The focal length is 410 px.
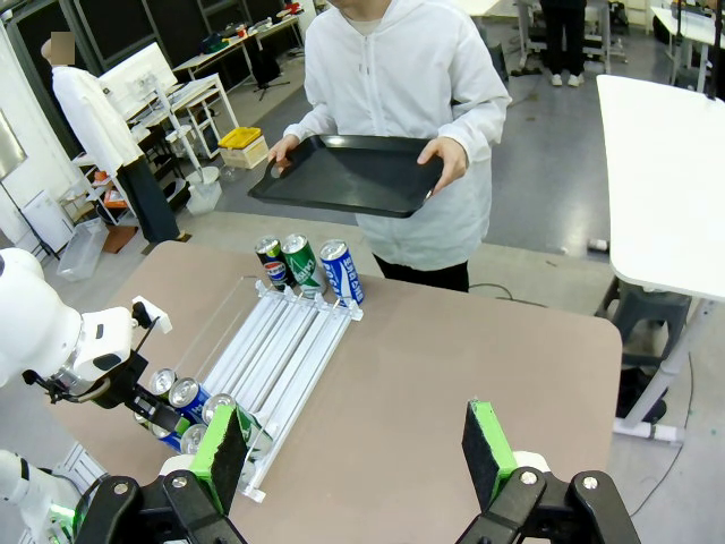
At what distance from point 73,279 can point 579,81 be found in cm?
458.6

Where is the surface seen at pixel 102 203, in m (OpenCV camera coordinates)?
(-2.140, -0.651, 2.873)

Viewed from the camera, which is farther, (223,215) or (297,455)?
(223,215)

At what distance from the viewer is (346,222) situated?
2381mm

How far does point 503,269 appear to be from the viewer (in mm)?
1896

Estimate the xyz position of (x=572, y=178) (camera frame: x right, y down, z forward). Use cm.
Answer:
(126.6, -63.3, 223.3)

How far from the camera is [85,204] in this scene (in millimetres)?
3316

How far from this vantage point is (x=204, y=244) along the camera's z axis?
2.598 m

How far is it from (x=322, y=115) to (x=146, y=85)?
8.234 feet

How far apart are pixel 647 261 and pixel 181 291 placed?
3.396 feet

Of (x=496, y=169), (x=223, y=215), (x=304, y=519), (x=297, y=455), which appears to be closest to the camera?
(x=304, y=519)

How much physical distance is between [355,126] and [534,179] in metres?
1.862

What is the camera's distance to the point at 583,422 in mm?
519

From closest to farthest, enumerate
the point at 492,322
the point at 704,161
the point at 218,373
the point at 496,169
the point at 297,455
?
the point at 297,455 < the point at 492,322 < the point at 218,373 < the point at 704,161 < the point at 496,169

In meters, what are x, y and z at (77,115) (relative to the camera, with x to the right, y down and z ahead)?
(-1.551, -0.910, 1.724)

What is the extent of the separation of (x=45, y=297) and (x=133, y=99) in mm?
2872

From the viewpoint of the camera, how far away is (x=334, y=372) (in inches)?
27.00

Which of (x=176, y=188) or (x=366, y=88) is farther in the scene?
(x=176, y=188)

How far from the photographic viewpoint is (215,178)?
118.34 inches

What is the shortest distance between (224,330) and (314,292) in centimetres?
20.5

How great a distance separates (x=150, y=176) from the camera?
2250mm

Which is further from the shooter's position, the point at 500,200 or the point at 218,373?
the point at 500,200

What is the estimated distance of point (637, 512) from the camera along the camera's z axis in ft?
3.394
